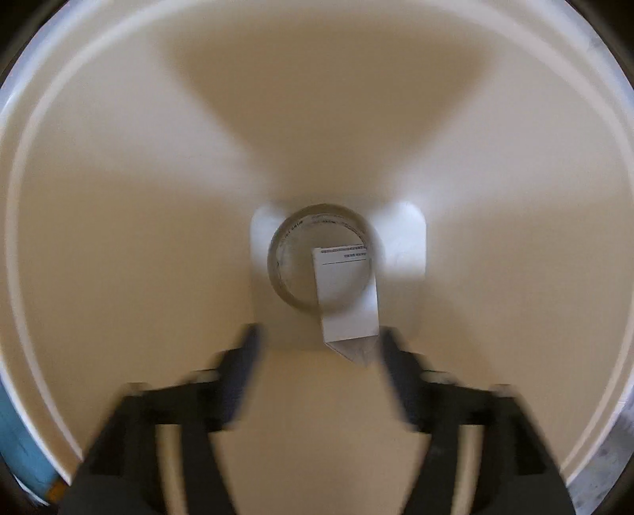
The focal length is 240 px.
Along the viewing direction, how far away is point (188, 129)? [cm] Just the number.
26.7
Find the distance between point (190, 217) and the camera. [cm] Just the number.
28.2
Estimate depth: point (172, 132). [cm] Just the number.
26.7
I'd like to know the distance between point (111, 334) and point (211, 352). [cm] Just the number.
20.7
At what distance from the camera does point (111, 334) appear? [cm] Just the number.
29.8
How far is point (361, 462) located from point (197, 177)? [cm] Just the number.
50.1
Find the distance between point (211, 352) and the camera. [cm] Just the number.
30.1
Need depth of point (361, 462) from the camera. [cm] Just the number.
30.6
